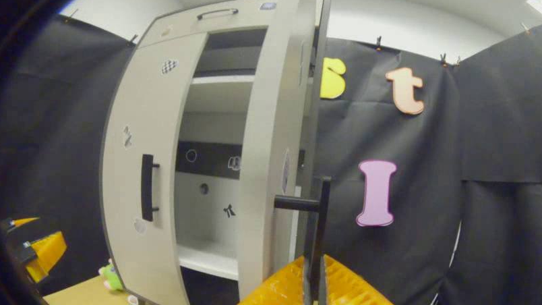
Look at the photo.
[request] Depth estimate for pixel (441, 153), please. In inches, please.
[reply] 29.3 in
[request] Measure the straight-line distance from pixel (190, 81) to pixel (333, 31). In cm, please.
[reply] 90.1 cm
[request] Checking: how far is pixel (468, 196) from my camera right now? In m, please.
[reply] 0.635 m
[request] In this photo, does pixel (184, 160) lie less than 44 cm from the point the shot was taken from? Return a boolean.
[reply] False
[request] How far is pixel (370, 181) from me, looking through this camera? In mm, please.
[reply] 797 mm
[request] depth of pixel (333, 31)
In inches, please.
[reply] 37.3 in
